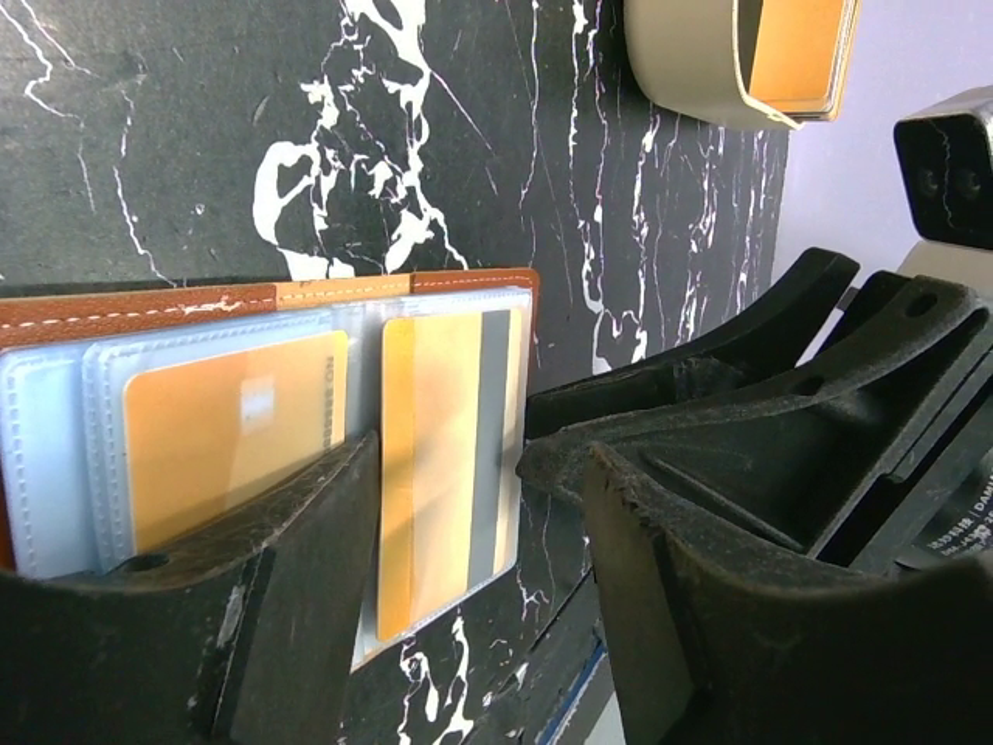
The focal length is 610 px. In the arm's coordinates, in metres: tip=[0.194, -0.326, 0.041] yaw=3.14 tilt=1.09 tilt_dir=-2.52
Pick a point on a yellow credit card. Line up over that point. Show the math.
Yellow credit card: pixel (222, 426)
Where the gripper would land: (429, 440)
Gap right in the picture: about -0.054 m
Gap up in the picture: about 0.022 m
Picture right, in the arm's axes = (cos(yaw), sin(yaw)) = (cos(3.14), sin(3.14)) = (-1.000, 0.002)
Picture up, in the arm's axes = (-sin(yaw), cos(yaw)) = (-0.002, -1.000)
Move = gap right * picture right + gap up * picture up = -0.054 * (-1.000, 0.002) + 0.022 * (-0.002, -1.000) = (0.054, -0.022) m
Goal = tip + move = (0.194, -0.326) + (0.054, -0.022) = (0.248, -0.348) m
Length of the move = sqrt(0.054^2 + (-0.022)^2) = 0.058 m
Lined up before moving (within 0.02 m)? 0.058 >= 0.02, so no
